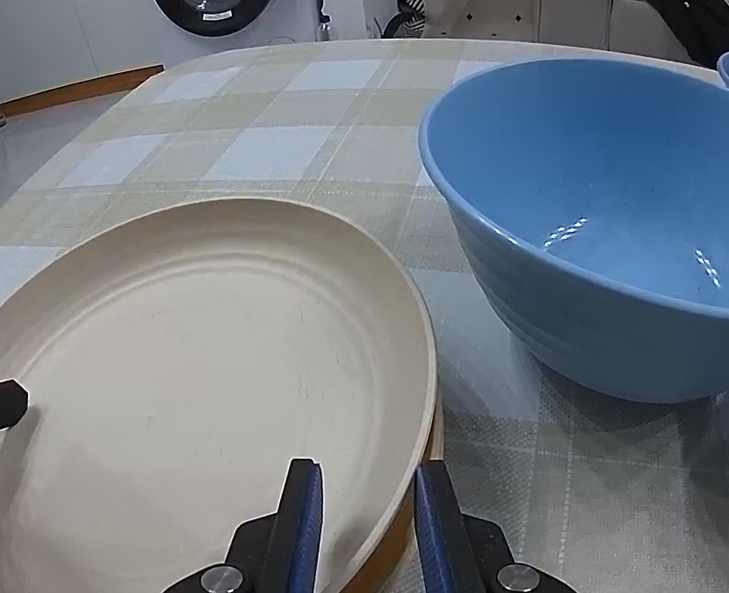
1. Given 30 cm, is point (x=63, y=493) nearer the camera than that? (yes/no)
yes
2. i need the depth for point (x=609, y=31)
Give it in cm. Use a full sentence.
The estimated depth of point (x=609, y=31) from the camera is 124.4 cm.
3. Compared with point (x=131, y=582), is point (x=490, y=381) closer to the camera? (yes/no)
no
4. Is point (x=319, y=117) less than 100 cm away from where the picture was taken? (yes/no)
yes
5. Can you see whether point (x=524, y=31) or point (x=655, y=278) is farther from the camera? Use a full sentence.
Given point (x=524, y=31) and point (x=655, y=278), the farther one from the lens is point (x=524, y=31).
